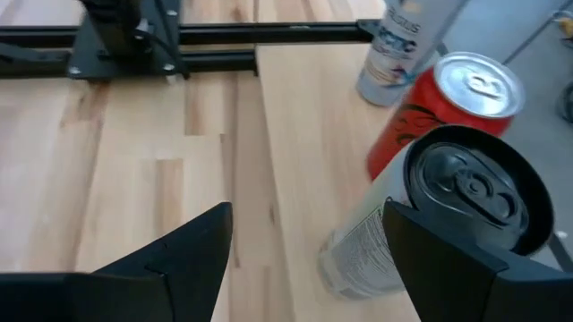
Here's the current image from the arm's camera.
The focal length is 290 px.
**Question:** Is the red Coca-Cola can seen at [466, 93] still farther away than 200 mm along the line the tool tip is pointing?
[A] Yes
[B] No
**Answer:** [B]

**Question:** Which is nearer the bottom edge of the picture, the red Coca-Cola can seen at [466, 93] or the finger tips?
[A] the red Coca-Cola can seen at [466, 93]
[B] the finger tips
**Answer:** [B]

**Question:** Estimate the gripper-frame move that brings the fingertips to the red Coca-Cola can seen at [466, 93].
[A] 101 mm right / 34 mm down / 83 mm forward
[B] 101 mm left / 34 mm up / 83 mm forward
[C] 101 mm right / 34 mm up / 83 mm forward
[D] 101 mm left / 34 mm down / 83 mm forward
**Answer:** [C]

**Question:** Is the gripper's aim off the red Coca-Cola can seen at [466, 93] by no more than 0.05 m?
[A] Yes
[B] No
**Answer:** [B]

